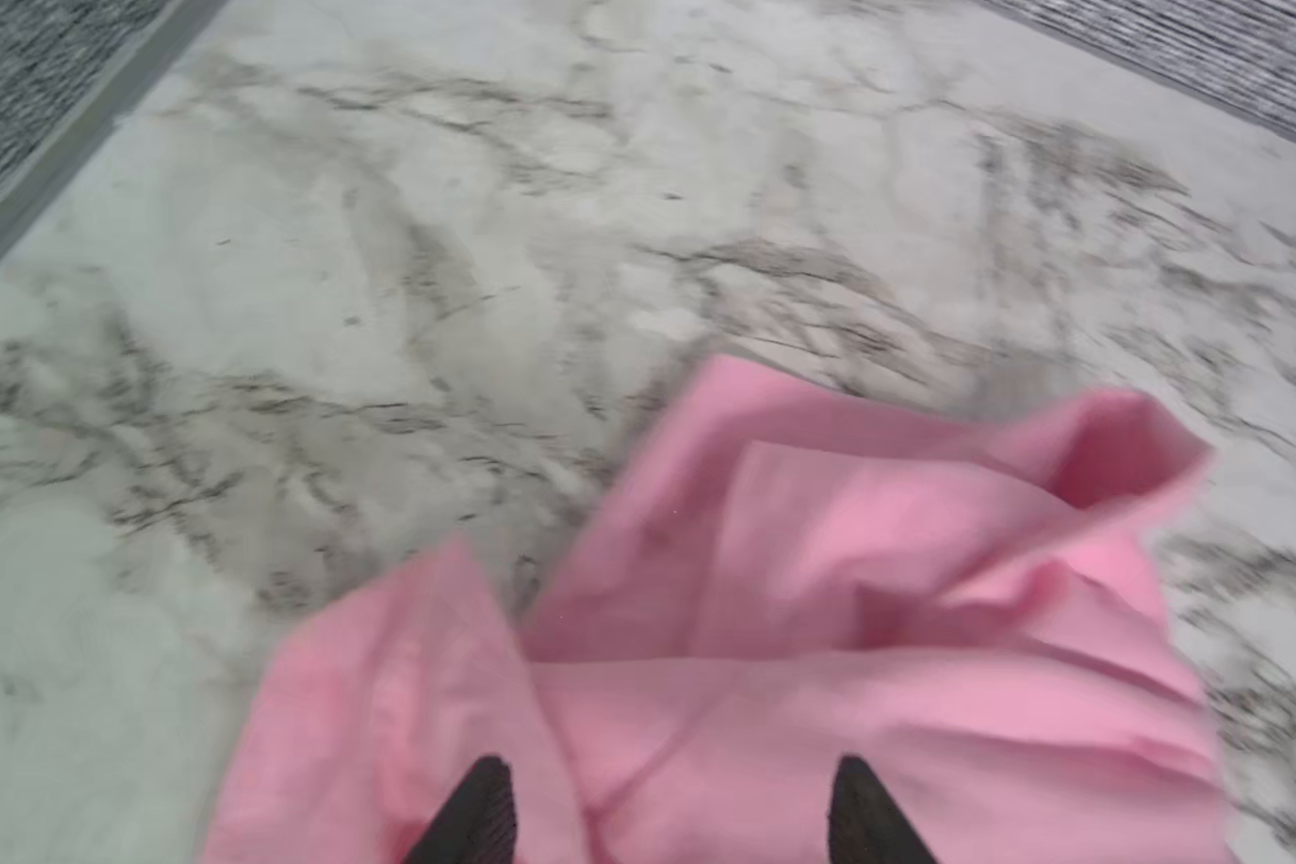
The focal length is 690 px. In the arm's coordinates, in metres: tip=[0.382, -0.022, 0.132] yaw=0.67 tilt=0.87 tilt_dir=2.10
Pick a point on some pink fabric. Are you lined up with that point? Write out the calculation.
Pink fabric: at (843, 575)
Going straight down, the gripper lands at: (606, 766)
Error right in the image ≈ 0.069 m
Error up in the image ≈ 0.045 m
Image right, in the arm's axes = (cos(yaw), sin(yaw)) = (cos(0.67), sin(0.67)) = (0.784, 0.621)
Image up, in the arm's axes = (-sin(yaw), cos(yaw)) = (-0.621, 0.784)
Move = error right × image right + error up × image up = 0.069 × (0.784, 0.621) + 0.045 × (-0.621, 0.784) = (0.026, 0.078) m
Target = tip + move = (0.382, -0.022) + (0.026, 0.078) = (0.408, 0.056) m
Length of the move = √(0.026² + 0.078²) = 0.082 m
Lined up (within 0.02 m)? 0.082 ≥ 0.02, so no
